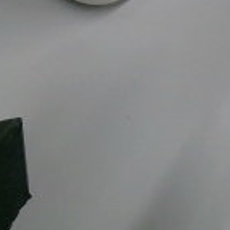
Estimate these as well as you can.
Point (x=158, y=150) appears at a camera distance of 19 centimeters.
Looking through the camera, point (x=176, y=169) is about 19 centimeters away.
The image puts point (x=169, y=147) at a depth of 19 centimeters.
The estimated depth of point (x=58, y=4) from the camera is 24 centimeters.
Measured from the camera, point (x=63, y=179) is 18 centimeters away.
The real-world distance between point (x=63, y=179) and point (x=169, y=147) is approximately 6 centimeters.
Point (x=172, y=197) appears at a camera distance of 18 centimeters.
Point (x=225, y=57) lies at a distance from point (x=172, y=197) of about 11 centimeters.
